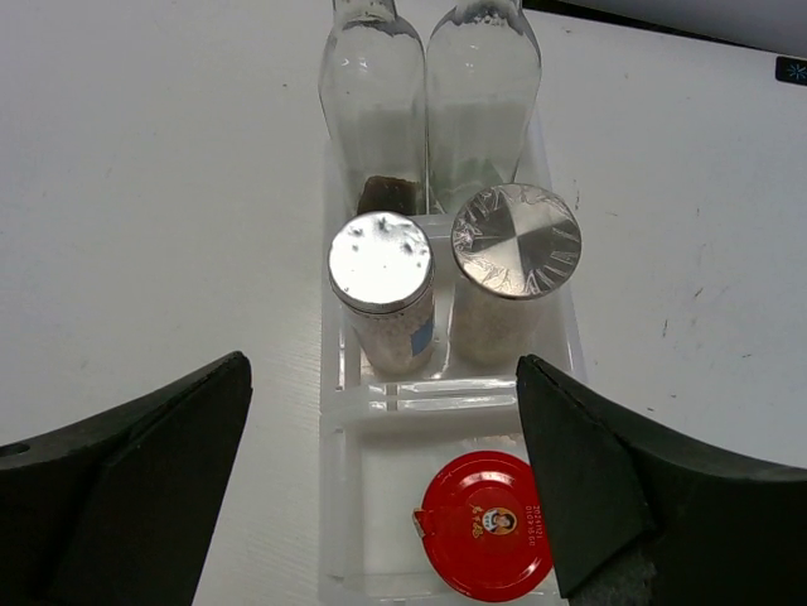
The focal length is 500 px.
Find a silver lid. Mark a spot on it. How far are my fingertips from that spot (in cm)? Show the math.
Where the fingertips would meet: at (382, 365), depth ≈ 14.9 cm
Silver lid: at (517, 246), depth ≈ 26.0 cm
Forward = object depth - fingertip depth = 26.0 - 14.9 = 11.1 cm
Right of the fingertips ≈ 6.6 cm
Down from the fingertips ≈ -5.0 cm
Distance = √(forward² + right² + down²) = √(11.1² + 6.6² + (-5.0)²) = 13.8 cm
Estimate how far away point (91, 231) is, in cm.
46.1
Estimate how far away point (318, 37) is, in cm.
53.4
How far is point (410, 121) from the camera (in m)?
0.30
